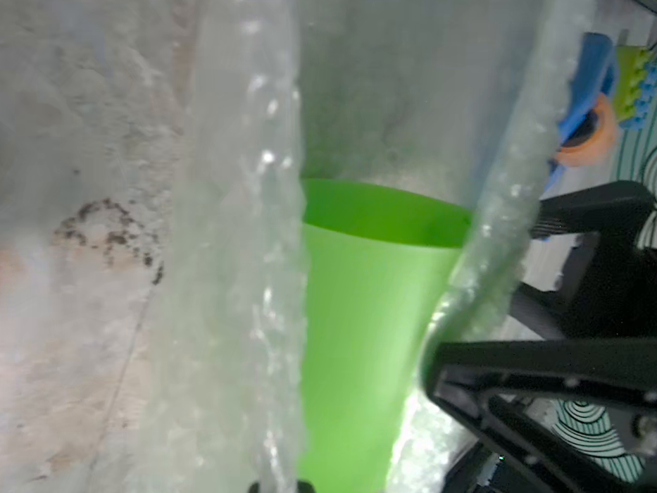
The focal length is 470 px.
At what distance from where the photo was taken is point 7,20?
96mm

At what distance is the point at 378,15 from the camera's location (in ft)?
0.615

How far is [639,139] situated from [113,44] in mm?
678

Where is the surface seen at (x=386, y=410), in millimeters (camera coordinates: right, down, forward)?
(16, 44, 142)

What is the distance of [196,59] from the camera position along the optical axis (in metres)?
0.133

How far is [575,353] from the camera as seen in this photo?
0.423ft

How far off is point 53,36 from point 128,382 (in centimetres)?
9.8

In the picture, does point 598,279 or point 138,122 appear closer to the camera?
point 138,122

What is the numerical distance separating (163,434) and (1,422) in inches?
2.18

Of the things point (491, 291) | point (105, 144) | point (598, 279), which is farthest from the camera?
point (598, 279)

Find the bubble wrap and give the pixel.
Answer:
[272, 237]

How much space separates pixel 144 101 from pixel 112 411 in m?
0.092

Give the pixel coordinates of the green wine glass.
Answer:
(370, 310)

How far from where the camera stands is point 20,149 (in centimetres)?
10.5

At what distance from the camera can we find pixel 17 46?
3.88 inches

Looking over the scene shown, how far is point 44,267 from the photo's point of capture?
0.117 m

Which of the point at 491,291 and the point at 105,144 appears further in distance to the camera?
the point at 491,291

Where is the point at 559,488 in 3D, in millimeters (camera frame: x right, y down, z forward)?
(61, 61, 137)

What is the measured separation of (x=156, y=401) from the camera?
15.9 cm
